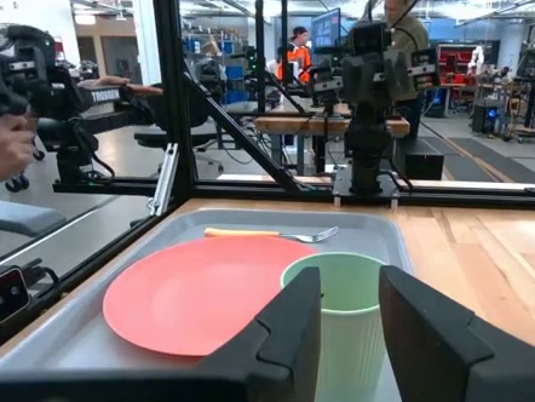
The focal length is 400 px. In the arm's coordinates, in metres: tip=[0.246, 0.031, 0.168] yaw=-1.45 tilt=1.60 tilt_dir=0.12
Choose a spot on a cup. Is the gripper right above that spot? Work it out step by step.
Cup: pixel (350, 319)
Going straight down, the gripper lands: below the image
Offset right in the image ≈ 0.010 m
Offset up in the image ≈ 0.116 m
Image right, in the arm's axes = (cos(yaw), sin(yaw)) = (cos(-1.45), sin(-1.45)) = (0.121, -0.993)
Image up, in the arm's axes = (-sin(yaw), cos(yaw)) = (0.993, 0.121)
Move = offset right * image right + offset up * image up = 0.010 * (0.121, -0.993) + 0.116 * (0.993, 0.121) = (0.116, 0.004) m
New position = tip + move = (0.246, 0.031) + (0.116, 0.004) = (0.362, 0.035) m
Distance to move = sqrt(0.116^2 + 0.004^2) = 0.116 m
Lined up (within 0.02 m)? 0.116 >= 0.02, so no
